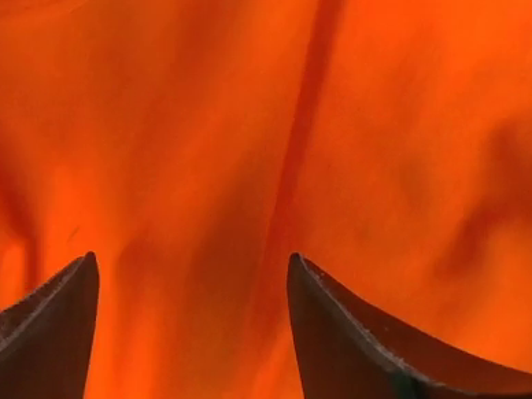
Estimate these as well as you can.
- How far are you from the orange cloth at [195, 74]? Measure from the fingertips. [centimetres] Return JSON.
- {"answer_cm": 5.7}
